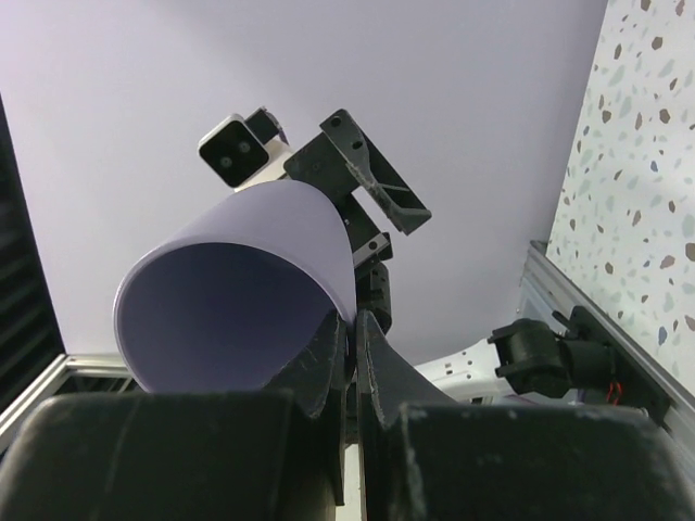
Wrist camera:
Please give distance of the spot at (450, 276) from the spot at (429, 78). (in mm) A rough figure will do.
I get 357 mm.

Along the viewing direction, how far away is the spot at (603, 174), in mm? A rough figure will do.
It's roughly 590 mm from the lens.

Estimate how far from the lens the spot at (530, 289) is. (in mm) A rough figure will do.
Estimated at 796 mm.

Is it the case that the spot at (450, 276) lies farther from the camera than the spot at (225, 270)? Return a boolean.
true

Is the spot at (546, 253) more in the foreground than the spot at (297, 229)? Return a boolean.
false

Quick one: depth of the spot at (429, 78), in mm? A rough figure will do.
It's roughly 662 mm from the lens.

How far apart, point to point, are the spot at (225, 270) and the spot at (297, 229), in mm? A rough figure will do.
64 mm or so.

